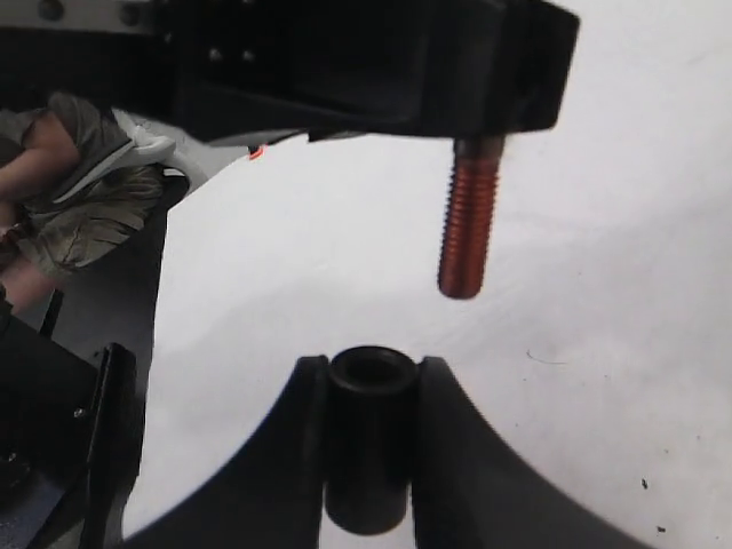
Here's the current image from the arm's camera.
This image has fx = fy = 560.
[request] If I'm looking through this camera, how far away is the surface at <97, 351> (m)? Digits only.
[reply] 0.484
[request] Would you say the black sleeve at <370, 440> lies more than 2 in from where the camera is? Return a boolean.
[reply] true
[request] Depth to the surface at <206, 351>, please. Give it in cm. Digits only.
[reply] 44.3
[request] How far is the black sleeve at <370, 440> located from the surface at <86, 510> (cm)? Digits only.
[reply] 35.2
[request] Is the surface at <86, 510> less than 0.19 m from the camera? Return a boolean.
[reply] false
